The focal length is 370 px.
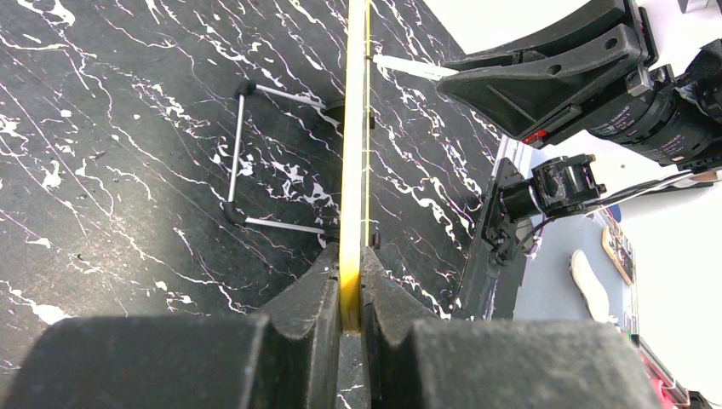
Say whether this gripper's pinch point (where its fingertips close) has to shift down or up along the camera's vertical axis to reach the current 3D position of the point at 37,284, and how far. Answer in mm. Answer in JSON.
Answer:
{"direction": "down", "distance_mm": 33}

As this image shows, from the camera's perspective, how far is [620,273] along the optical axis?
34.97 inches

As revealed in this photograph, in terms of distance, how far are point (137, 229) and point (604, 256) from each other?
3.126 ft

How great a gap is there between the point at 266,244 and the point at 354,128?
0.25 m

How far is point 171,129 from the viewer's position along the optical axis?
0.33m

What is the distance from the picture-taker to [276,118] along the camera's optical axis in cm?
40.2

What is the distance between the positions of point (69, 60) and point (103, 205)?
0.12 meters

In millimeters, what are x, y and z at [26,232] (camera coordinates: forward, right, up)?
(249, -224, -16)

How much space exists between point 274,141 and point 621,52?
301 millimetres

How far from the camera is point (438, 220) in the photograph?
52.2cm

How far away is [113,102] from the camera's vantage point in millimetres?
305

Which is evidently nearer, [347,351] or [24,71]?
[24,71]

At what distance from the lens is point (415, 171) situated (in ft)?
1.71

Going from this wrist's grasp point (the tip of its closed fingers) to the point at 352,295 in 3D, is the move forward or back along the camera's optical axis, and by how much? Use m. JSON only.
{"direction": "back", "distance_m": 0.037}

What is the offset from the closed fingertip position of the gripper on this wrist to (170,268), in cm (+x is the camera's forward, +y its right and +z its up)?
(14.7, -14.6, -3.1)

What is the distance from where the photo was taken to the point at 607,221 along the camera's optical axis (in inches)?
35.93

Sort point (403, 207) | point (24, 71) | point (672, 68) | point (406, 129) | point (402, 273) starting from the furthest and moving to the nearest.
point (406, 129) → point (403, 207) → point (402, 273) → point (24, 71) → point (672, 68)

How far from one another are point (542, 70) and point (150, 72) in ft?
1.07

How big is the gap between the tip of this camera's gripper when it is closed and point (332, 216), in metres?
0.26

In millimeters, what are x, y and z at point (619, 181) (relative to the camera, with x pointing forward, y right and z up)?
(506, 369, 38)

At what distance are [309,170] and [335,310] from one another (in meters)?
0.32

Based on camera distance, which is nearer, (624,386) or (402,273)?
(624,386)

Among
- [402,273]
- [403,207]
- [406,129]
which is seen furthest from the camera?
[406,129]

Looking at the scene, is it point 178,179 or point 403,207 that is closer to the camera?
point 178,179

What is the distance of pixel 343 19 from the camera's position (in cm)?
52.2

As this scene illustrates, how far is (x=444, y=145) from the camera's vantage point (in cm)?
58.5

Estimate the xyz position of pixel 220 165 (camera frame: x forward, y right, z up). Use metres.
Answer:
(0.347, -0.127, 0.040)
